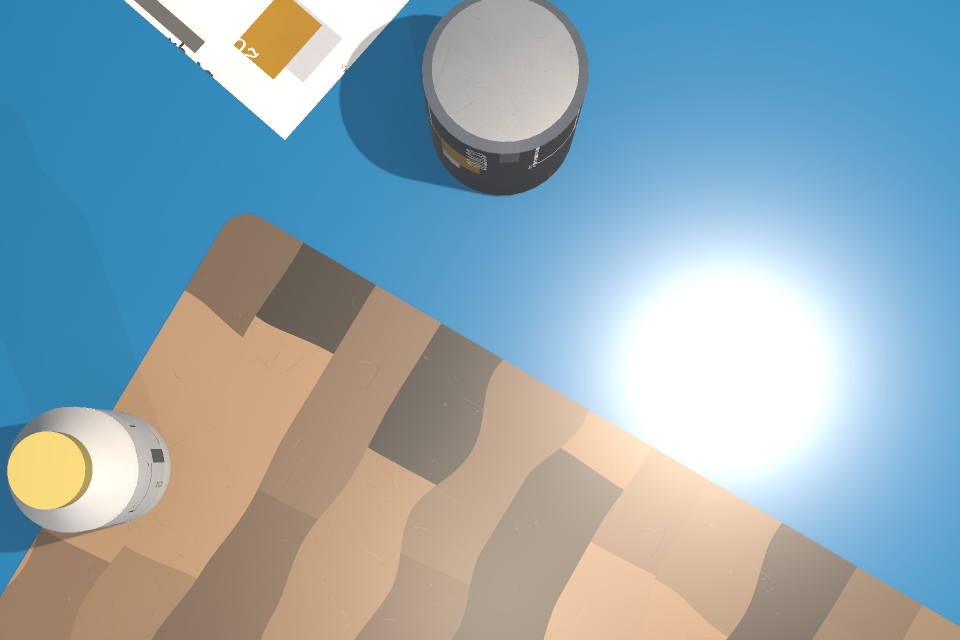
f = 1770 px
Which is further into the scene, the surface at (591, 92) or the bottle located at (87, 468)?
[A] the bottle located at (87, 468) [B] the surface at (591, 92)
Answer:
[B]
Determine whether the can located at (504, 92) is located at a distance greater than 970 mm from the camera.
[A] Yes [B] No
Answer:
[B]
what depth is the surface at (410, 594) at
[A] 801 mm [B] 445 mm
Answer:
[A]
